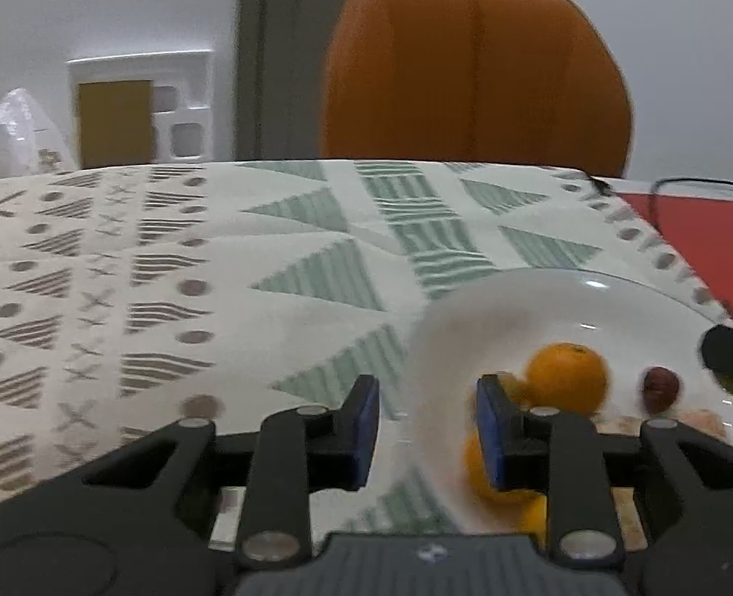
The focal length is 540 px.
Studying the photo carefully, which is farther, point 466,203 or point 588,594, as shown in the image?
point 466,203

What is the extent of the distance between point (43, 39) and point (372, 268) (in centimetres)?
155.6

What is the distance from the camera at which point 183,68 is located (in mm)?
1435

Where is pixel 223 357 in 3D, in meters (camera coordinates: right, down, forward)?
(-0.074, 0.031, 0.271)

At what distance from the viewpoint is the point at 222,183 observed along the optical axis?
0.42m

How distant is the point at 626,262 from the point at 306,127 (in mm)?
1419

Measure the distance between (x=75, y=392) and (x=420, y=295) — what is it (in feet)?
0.67

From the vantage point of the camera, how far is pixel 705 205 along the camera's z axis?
0.50 m

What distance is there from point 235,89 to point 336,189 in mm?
1280

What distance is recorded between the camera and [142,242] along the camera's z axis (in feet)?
1.14

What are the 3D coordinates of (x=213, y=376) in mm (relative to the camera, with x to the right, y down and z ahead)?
(-77, 39, 261)

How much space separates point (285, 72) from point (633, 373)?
4.886ft

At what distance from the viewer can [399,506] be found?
21.7 centimetres

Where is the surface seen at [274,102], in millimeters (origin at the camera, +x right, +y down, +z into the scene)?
(-292, -593, 1571)

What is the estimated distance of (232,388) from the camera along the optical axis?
0.845 feet

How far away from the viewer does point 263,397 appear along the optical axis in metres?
0.26

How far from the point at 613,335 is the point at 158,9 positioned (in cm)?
153.7

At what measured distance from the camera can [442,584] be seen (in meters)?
0.06

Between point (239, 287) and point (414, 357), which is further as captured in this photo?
point (239, 287)

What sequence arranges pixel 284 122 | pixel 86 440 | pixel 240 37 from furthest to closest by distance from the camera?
1. pixel 284 122
2. pixel 240 37
3. pixel 86 440

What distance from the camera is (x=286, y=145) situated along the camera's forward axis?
1663 mm

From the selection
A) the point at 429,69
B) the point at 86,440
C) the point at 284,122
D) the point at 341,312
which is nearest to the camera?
the point at 86,440

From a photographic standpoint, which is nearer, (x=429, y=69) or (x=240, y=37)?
(x=429, y=69)
